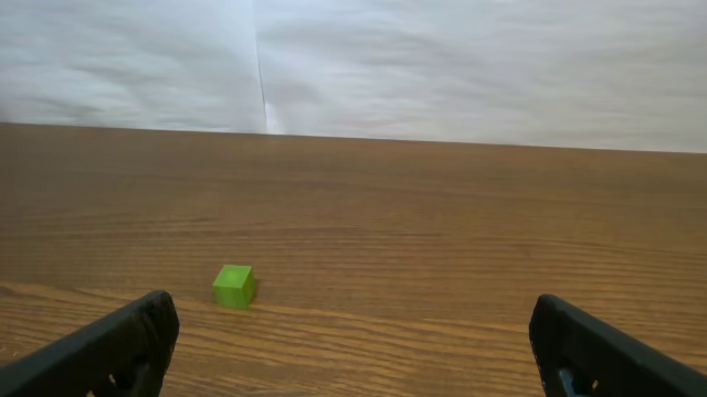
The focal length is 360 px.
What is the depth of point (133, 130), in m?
0.663
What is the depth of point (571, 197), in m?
0.472
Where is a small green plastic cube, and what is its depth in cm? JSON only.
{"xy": [234, 285], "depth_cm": 30.6}
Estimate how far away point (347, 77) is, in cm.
58.3
